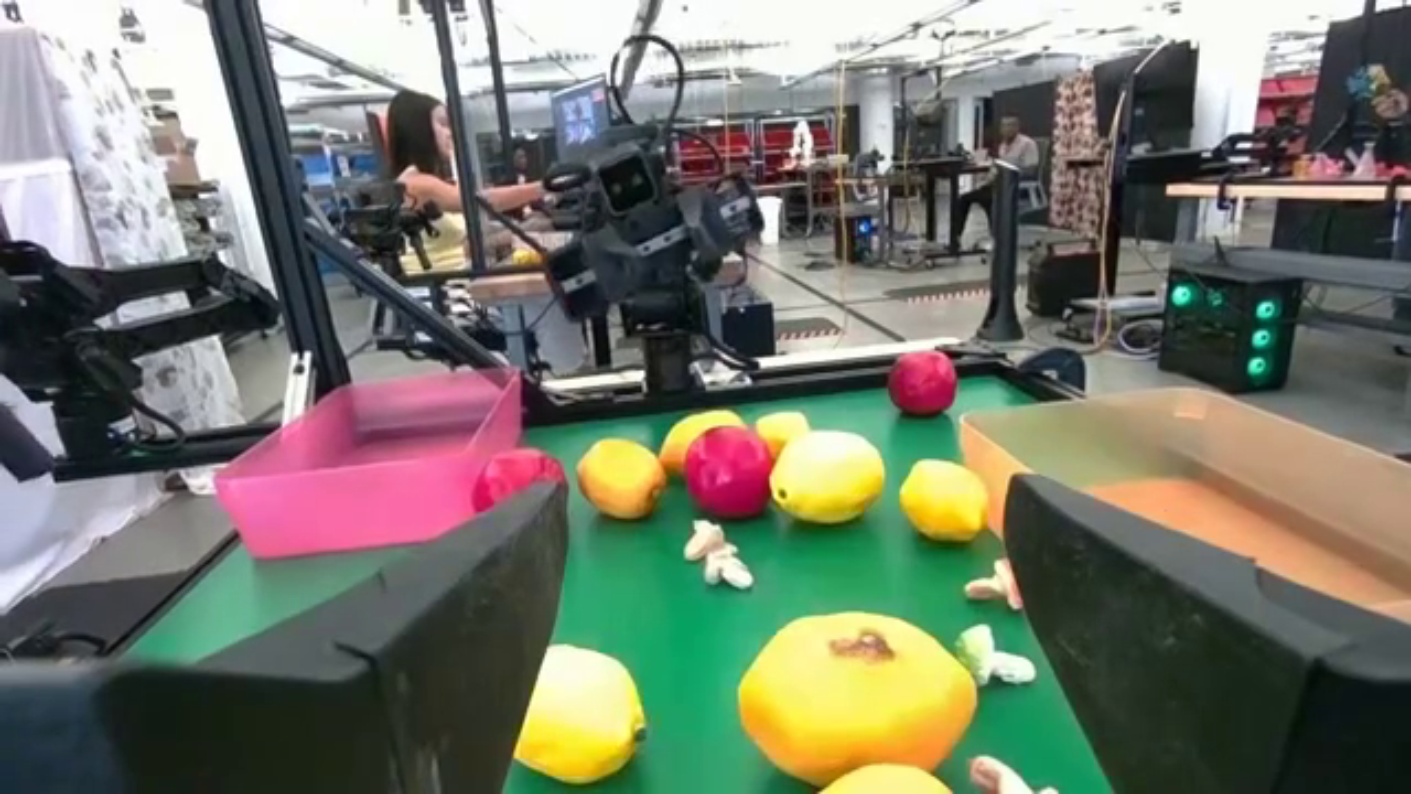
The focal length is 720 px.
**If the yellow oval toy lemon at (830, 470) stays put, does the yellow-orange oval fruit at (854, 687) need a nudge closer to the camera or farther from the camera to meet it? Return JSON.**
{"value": "farther"}

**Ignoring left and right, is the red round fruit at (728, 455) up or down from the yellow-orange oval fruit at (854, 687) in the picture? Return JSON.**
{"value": "up"}

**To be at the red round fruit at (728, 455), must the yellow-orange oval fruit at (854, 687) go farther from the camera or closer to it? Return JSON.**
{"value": "farther"}

